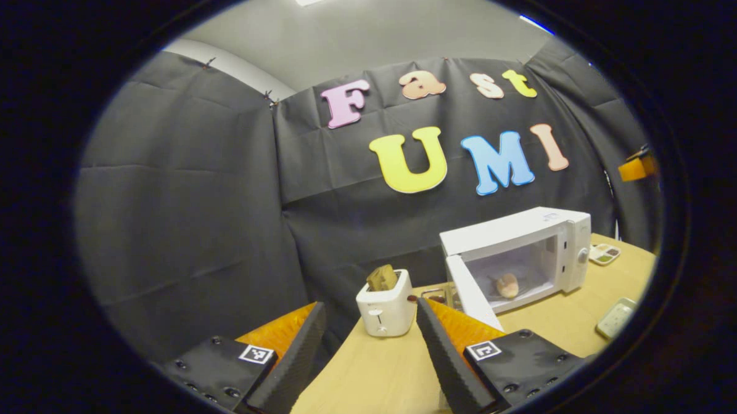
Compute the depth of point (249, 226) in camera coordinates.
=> 26.9 in
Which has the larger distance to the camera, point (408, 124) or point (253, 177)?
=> point (408, 124)
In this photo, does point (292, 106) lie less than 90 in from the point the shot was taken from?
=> yes
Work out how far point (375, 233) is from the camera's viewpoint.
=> 33.1 in
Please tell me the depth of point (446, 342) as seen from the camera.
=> 2.9 in
